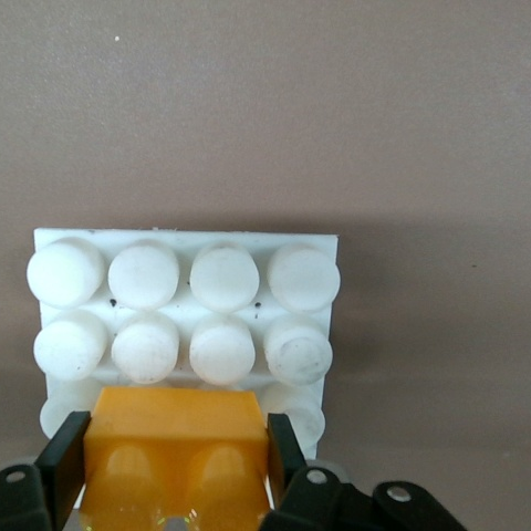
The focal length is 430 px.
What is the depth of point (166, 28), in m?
0.165
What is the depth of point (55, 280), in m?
0.166
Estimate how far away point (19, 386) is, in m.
0.203
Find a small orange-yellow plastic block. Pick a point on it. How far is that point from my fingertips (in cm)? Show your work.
Where the fingertips would meet: at (178, 432), depth ≈ 16.4 cm
Small orange-yellow plastic block: at (172, 453), depth ≈ 13.8 cm
Ahead = object depth − fingertip depth = 13.8 − 16.4 = -2.6 cm
Right of the fingertips ≈ -0.1 cm
Down from the fingertips ≈ -0.3 cm
Total distance = √(ahead² + right² + down²) = √((-2.6)² + (-0.1)² + (-0.3)²) = 2.6 cm
